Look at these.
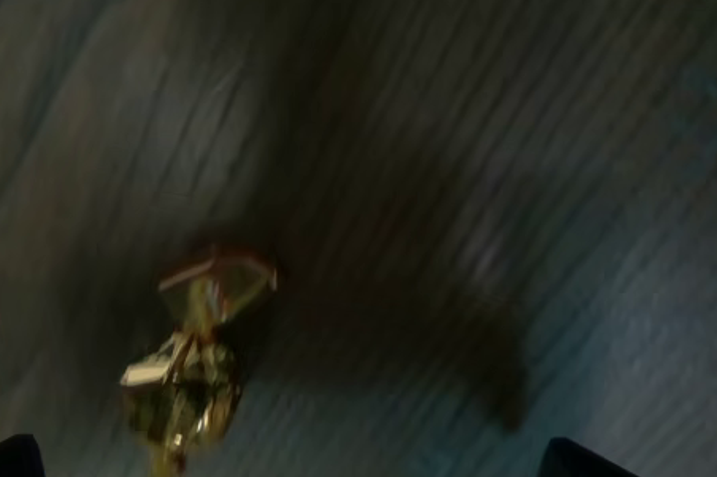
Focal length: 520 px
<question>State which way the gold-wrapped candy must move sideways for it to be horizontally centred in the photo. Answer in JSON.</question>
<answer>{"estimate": "right"}</answer>
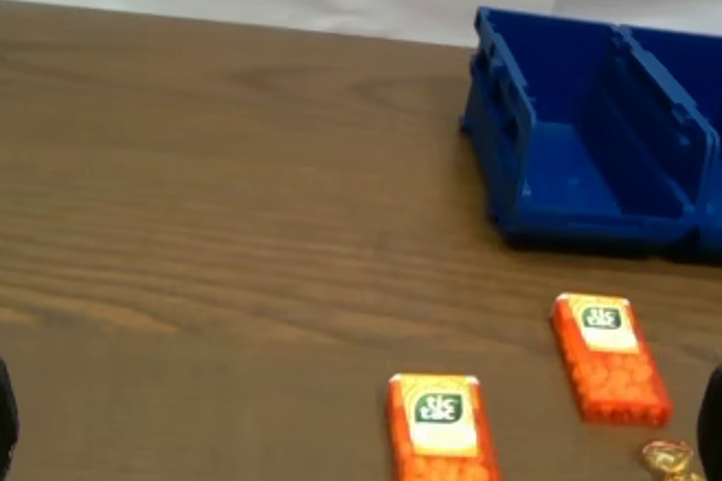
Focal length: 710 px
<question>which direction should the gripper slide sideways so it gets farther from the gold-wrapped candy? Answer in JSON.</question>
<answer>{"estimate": "left"}</answer>
